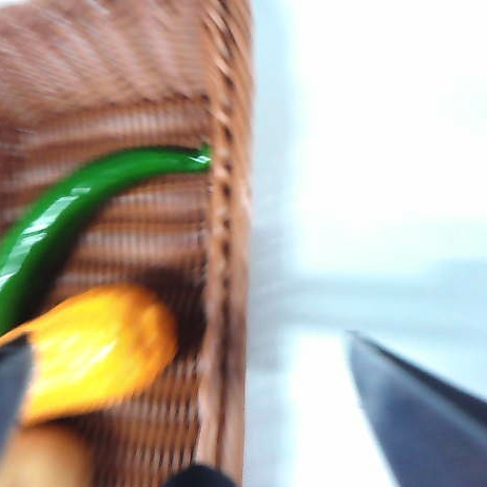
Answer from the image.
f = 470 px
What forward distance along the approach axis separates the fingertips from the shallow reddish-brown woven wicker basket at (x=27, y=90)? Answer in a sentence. Only counting the approach direction, the shallow reddish-brown woven wicker basket at (x=27, y=90) is forward of the fingertip plane by 16.9 cm.
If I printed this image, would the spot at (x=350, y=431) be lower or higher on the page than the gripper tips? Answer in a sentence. In the image, the spot at (x=350, y=431) appears lower than the gripper tips.
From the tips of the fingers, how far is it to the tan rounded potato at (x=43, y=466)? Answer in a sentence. The gap from the gripper tips to the tan rounded potato at (x=43, y=466) is around 7.2 cm.
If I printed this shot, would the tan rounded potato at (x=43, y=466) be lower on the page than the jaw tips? Yes.
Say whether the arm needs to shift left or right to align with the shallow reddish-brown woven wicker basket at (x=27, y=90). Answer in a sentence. Measured against the claw, the shallow reddish-brown woven wicker basket at (x=27, y=90) lies left.
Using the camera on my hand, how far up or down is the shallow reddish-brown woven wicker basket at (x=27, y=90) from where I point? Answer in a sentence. In end-effector coordinates, the vertical delta from the gripper's pointing axis to the shallow reddish-brown woven wicker basket at (x=27, y=90) is 6.0 cm up.
